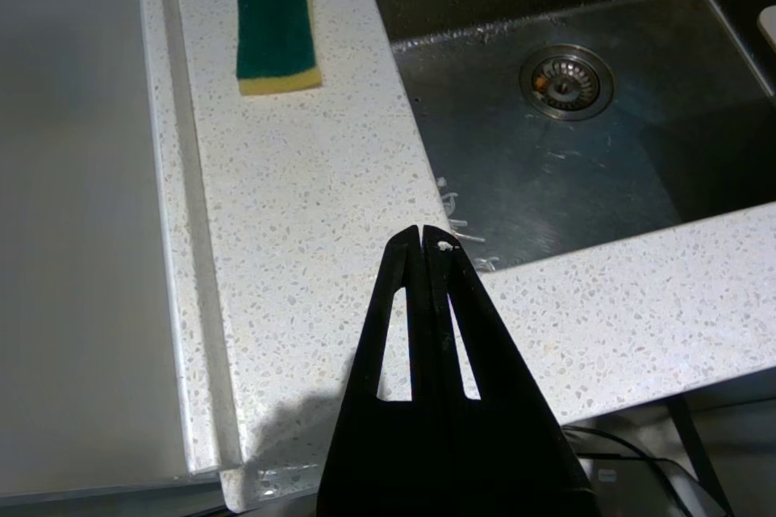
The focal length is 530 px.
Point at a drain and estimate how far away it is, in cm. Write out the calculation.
Location: (563, 74)
Edges: (520, 82), (612, 82)
Apparent span = 612 − 520 = 92 px
Real span ≈ 11.7 cm
Depth = focal length × real span ÷ apparent span = 530 × 11.7 ÷ 92 = 67.4 cm
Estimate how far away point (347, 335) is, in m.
0.312
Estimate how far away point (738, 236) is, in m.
0.346
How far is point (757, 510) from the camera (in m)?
0.882
